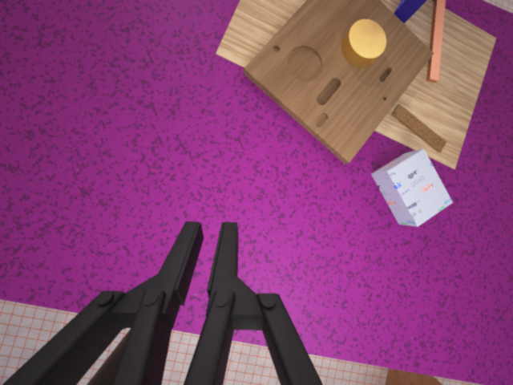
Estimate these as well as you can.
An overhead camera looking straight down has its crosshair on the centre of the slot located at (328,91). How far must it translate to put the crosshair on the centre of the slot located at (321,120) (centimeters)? 3.9 cm
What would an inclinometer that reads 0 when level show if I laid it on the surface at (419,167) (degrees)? 0°
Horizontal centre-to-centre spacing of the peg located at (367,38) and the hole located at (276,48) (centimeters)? 11.0 cm
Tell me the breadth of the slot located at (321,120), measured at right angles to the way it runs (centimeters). 1.0 cm
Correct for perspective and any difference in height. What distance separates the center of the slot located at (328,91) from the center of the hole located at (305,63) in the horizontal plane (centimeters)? 4.5 cm
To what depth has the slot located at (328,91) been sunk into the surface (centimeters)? 0.8 cm
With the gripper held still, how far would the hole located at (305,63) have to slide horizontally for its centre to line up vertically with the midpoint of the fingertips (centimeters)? 21.2 cm
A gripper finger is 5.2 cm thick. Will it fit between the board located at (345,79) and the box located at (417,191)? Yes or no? no
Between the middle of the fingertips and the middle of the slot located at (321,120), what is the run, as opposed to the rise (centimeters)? 16.7 cm
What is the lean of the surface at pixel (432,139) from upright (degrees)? 89°
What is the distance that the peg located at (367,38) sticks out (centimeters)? 1.7 cm
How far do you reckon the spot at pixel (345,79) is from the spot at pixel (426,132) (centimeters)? 13.8 cm
